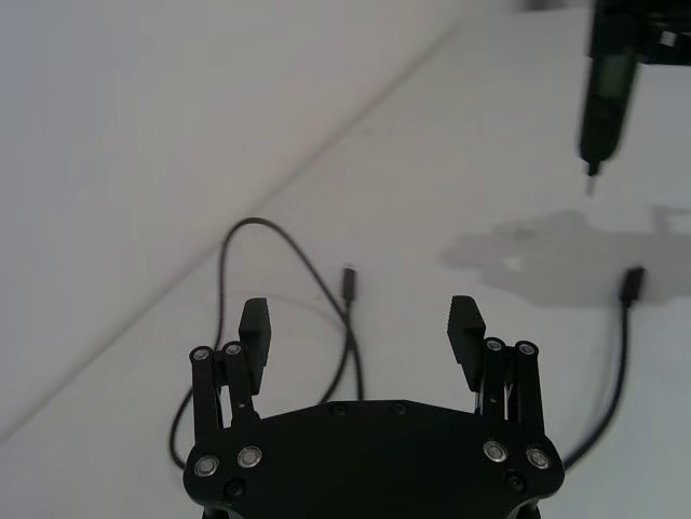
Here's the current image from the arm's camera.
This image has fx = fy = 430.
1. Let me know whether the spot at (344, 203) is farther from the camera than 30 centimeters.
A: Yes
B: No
A: Yes
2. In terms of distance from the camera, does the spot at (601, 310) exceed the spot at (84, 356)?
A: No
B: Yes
A: No
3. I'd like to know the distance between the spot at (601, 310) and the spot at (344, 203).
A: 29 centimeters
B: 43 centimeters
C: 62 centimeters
A: 29 centimeters
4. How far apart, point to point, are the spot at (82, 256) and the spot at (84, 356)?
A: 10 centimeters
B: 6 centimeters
A: 10 centimeters
